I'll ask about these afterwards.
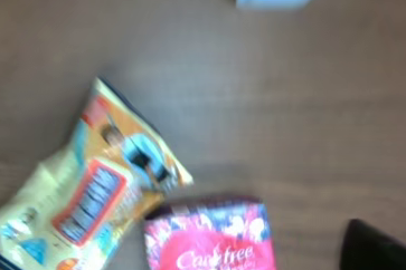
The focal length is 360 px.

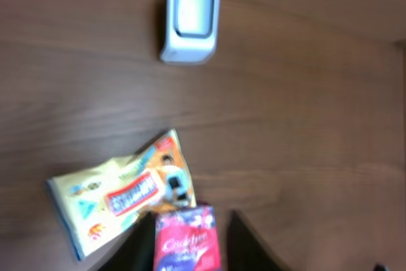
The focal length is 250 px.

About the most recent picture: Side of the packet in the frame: left.
